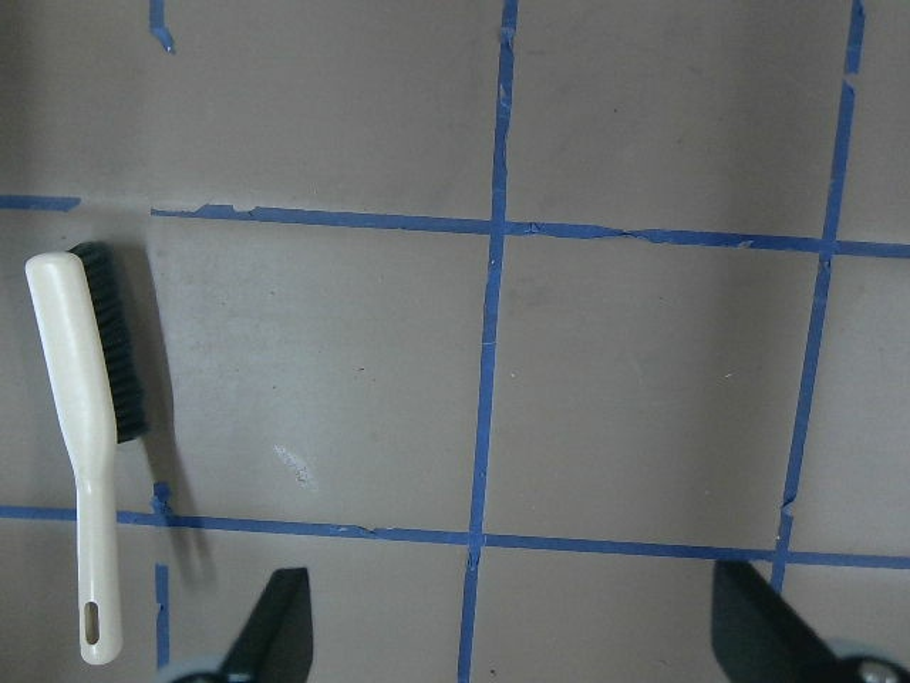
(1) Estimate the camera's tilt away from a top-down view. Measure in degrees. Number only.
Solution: 10
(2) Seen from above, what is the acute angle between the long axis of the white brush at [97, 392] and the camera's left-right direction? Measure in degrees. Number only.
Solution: 84
